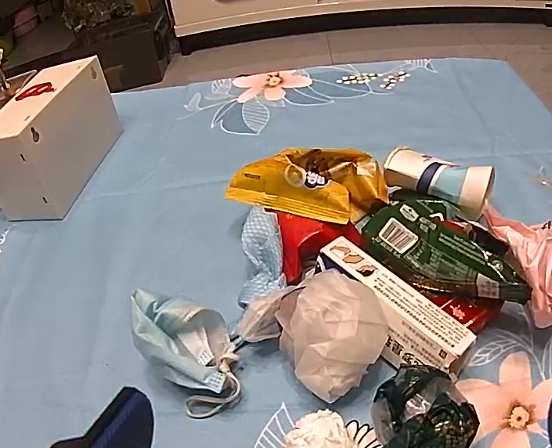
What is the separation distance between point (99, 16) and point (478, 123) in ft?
6.244

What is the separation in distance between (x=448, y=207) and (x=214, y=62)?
167.7 centimetres

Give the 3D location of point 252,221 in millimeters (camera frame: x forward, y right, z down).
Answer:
(384, -19, -2)

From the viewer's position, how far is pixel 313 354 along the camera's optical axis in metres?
0.280

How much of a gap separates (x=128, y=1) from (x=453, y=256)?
2.051 m

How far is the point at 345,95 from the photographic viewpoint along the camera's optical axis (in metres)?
0.607

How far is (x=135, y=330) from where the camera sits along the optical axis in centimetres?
30.4

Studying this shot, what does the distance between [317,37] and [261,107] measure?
144.3 cm

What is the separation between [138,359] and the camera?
0.359 metres

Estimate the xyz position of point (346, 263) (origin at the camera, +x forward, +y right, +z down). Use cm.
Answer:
(34.6, 5.1, 2.8)

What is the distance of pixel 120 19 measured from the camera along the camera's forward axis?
1.889 metres

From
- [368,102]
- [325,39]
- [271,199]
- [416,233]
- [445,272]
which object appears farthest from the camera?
[325,39]

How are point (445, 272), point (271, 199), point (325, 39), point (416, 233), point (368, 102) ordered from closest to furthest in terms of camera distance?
1. point (445, 272)
2. point (416, 233)
3. point (271, 199)
4. point (368, 102)
5. point (325, 39)

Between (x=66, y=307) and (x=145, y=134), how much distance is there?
28.5 cm

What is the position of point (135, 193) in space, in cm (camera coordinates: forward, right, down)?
(52.5, -15.9, -3.6)

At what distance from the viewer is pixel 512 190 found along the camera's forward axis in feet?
1.397

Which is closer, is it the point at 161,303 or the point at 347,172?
the point at 161,303

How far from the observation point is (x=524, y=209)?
1.325 feet

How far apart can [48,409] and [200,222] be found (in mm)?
226

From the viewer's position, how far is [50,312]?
41.3 cm

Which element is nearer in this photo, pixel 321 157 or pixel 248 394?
pixel 248 394

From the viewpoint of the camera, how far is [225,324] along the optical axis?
1.111 feet
